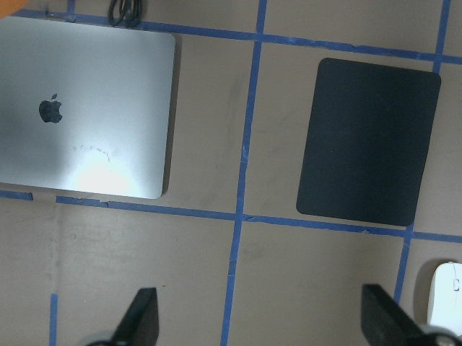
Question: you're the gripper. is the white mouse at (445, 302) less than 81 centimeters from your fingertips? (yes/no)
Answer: Yes

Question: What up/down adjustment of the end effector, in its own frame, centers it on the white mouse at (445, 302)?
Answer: 15.8 centimeters down

